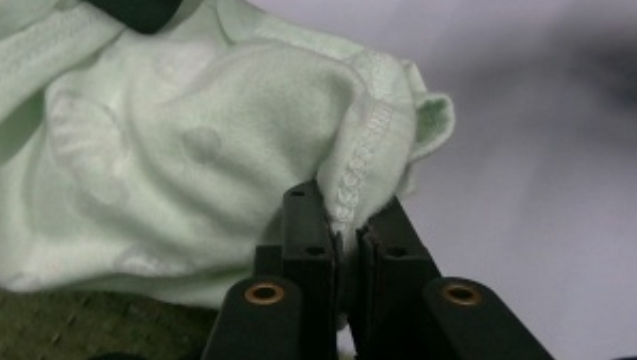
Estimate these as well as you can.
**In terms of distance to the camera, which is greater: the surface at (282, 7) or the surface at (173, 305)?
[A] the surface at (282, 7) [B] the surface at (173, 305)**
A

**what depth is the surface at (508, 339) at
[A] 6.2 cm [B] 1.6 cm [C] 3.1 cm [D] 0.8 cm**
A

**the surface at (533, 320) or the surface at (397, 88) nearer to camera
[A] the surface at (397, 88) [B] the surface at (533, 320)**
A

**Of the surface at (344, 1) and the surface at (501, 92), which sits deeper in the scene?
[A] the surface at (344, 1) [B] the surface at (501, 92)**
A

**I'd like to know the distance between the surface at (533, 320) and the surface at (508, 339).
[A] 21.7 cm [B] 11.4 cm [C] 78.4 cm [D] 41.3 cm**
A

